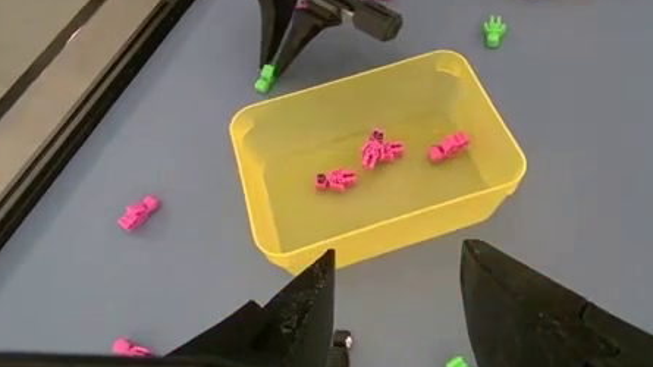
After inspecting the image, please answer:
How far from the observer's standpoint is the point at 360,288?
347 mm

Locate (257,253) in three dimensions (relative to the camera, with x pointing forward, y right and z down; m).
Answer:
(0.372, -0.053, 0.054)

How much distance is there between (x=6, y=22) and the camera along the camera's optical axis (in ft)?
6.405

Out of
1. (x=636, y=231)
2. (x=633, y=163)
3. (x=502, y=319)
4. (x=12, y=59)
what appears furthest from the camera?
(x=12, y=59)

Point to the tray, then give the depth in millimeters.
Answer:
[374,229], 306 millimeters

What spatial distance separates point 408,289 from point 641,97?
0.265 metres

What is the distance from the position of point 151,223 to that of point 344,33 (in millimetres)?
259

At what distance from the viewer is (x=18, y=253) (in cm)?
40.0

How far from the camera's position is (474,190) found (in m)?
0.371

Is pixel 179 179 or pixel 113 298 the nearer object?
pixel 113 298

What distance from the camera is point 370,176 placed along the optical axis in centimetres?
38.9

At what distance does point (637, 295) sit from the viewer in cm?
31.7

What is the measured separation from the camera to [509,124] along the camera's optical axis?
1.312ft

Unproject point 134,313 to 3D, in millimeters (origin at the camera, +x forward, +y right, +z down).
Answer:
(360, -144, 97)

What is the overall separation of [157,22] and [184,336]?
1.066 feet

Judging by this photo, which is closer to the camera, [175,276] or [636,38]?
[175,276]

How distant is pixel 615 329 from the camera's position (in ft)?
0.210

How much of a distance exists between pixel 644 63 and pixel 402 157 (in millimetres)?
239
